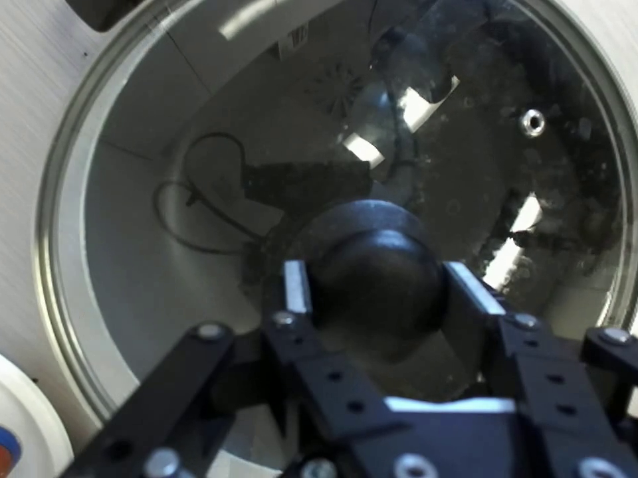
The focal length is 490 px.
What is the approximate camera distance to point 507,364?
0.375ft

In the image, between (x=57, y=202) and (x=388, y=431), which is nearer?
(x=388, y=431)

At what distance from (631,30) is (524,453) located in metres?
0.33

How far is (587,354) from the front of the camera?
0.12 m

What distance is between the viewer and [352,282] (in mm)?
153

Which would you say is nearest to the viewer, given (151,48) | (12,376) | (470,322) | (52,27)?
(470,322)

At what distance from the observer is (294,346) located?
0.11 meters

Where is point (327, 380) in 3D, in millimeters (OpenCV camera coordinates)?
(1, 28, 95)

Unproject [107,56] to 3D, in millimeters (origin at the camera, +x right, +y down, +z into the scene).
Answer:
(-82, -71, 183)

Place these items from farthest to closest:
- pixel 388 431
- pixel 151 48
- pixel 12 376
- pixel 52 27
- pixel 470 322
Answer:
pixel 12 376 → pixel 52 27 → pixel 151 48 → pixel 470 322 → pixel 388 431

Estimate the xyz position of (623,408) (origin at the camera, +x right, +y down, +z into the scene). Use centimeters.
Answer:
(7.2, 4.1, 12.2)

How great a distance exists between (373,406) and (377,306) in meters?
0.07

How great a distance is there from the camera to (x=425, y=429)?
0.09 m

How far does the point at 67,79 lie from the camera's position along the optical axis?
29.8 centimetres

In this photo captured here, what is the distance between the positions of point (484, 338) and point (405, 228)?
0.05 meters

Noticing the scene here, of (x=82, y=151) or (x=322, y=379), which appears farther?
(x=82, y=151)

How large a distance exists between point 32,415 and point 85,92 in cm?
25.4

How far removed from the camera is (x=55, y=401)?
343 millimetres

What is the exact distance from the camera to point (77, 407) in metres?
0.35

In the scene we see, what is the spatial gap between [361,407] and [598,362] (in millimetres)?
68

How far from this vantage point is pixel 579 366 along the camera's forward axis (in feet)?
0.34

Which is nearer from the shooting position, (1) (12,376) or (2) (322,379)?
(2) (322,379)

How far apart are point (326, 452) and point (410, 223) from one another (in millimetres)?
100
